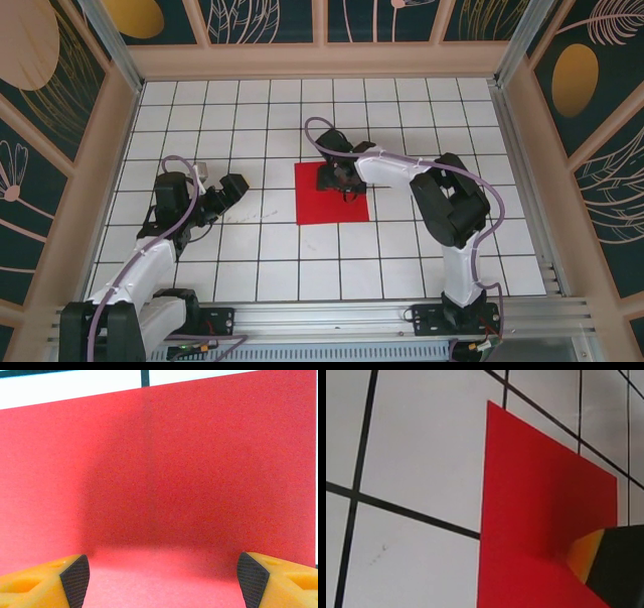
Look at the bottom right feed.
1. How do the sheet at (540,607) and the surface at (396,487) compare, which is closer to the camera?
The nearer one is the surface at (396,487).
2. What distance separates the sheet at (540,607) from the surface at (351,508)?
It comes to 15.6 cm.
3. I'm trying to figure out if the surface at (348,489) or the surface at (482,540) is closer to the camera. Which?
I'd say the surface at (348,489).
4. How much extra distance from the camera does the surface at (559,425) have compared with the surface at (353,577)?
Approximately 16.0 cm.
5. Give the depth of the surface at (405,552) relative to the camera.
Estimated at 22.0 cm.
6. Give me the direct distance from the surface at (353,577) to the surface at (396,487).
Roughly 4.7 cm.
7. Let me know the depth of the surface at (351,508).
19.9 cm, roughly.
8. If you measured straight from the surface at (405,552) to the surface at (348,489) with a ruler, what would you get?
That's roughly 4.1 cm.
